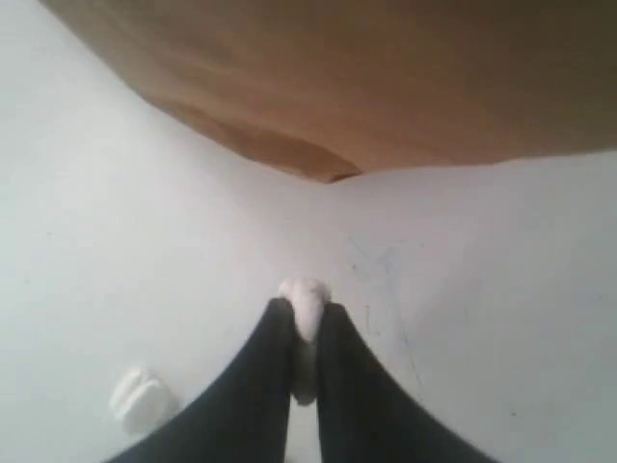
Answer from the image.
Point [400, 208]: how much farther than point [166, 447], in centimeters? Approx. 15 cm
Point [197, 296]: how much farther than point [252, 394], in centimeters? Approx. 13 cm
What distance separates point [164, 147] from the camera, in centimeters? Approx. 21 cm
From point [164, 147], how far is point [166, 447], in centimeters? Approx. 17 cm
Straight-line distance, point [32, 440] to point [252, 394], in centimeters? Approx. 18 cm
